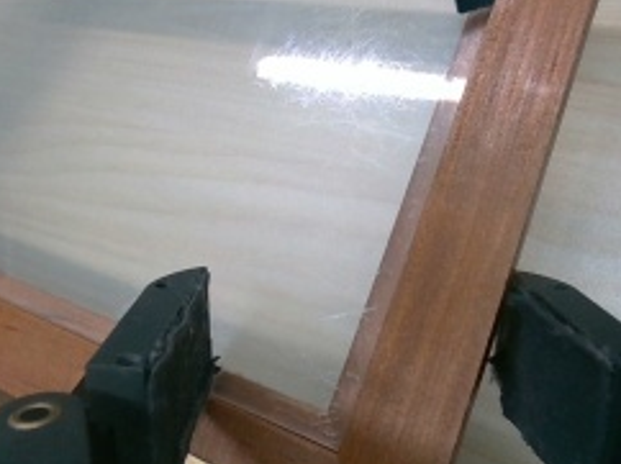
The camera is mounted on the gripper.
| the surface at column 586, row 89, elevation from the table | 0 cm |
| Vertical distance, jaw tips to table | 4 cm |
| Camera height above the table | 15 cm |
